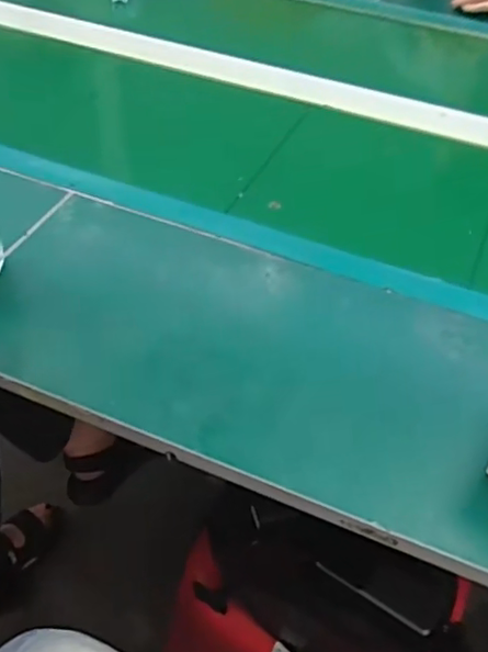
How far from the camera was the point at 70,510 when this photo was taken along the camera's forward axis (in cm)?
123.0

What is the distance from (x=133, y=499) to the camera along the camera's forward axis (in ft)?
4.127

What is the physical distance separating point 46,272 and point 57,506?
2.311 ft

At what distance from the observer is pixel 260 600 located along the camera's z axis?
678 mm

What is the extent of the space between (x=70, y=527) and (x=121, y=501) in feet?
0.343

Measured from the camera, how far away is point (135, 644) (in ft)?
3.846

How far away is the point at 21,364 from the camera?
59.1cm

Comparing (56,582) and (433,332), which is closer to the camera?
(433,332)

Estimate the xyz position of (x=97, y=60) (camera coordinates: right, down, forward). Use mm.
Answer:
(-345, -618, 1570)

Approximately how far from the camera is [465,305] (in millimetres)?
646

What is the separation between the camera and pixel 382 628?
2.180 ft

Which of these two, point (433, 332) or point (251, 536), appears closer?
point (433, 332)

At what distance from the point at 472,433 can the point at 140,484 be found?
0.860 metres

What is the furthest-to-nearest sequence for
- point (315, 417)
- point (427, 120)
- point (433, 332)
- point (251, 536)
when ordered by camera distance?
point (427, 120) → point (251, 536) → point (433, 332) → point (315, 417)

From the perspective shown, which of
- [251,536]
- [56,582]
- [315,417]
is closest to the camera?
[315,417]

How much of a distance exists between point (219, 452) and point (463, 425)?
204mm

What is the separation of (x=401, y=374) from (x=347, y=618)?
0.278 meters

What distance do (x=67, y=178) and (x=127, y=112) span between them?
93.5cm

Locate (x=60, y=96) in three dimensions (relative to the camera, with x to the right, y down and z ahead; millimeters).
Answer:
(-449, -561, 1636)

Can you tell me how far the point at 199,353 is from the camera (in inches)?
23.23

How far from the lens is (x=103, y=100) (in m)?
1.606

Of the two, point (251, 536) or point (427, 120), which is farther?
point (427, 120)

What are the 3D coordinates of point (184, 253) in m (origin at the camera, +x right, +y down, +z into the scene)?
(-0.062, -0.075, 0.689)
